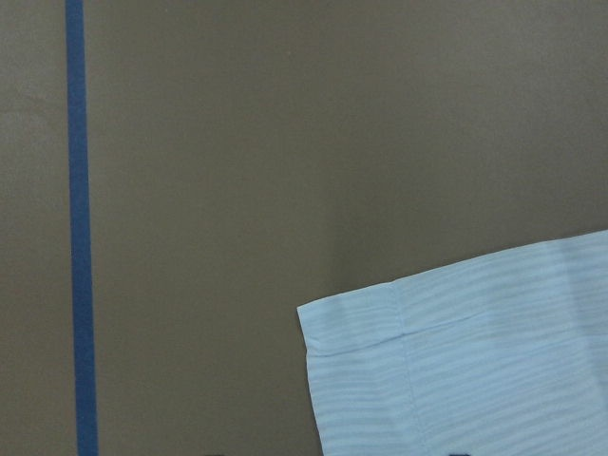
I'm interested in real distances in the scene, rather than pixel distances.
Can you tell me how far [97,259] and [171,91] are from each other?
9.8 centimetres

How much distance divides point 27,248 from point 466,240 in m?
0.226

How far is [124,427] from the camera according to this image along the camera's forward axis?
21.1 centimetres

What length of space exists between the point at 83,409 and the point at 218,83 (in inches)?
7.08

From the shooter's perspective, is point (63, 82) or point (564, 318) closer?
point (564, 318)

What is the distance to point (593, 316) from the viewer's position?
0.218 m

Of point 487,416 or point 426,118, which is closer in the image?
point 487,416

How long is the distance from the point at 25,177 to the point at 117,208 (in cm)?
5.3

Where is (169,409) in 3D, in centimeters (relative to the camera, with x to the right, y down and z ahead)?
(-6.5, 8.6, 21.3)

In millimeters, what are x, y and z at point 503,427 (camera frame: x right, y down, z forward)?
(94, 93, 208)

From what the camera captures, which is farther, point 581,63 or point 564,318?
point 581,63

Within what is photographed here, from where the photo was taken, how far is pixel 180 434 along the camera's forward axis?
21.1 centimetres

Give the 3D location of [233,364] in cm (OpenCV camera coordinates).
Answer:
(-3.5, 6.5, 21.6)

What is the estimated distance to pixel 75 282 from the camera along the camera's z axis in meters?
0.223

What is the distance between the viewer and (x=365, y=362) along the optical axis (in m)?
0.214

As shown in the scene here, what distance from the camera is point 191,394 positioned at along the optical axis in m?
0.214

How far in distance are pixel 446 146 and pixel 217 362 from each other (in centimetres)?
16.2

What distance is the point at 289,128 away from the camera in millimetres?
237

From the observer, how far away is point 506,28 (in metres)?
0.247

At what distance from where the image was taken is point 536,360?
8.40 inches

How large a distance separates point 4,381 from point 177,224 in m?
0.113
